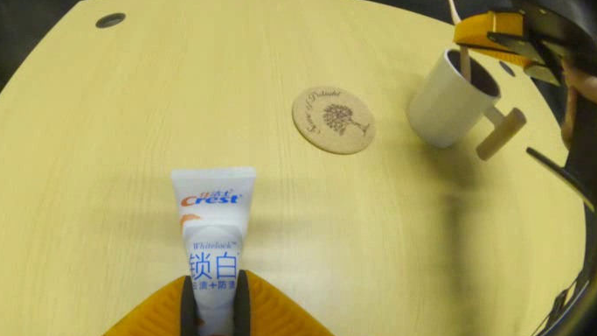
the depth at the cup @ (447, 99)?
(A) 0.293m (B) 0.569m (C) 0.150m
(A) 0.293m
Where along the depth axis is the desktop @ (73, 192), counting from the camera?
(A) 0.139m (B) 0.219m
(B) 0.219m
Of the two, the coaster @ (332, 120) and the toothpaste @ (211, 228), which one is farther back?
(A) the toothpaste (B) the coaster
(B) the coaster
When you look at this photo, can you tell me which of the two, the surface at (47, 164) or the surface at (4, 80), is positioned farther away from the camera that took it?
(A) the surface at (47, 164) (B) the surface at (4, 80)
(B) the surface at (4, 80)
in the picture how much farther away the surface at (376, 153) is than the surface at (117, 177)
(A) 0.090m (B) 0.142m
(A) 0.090m
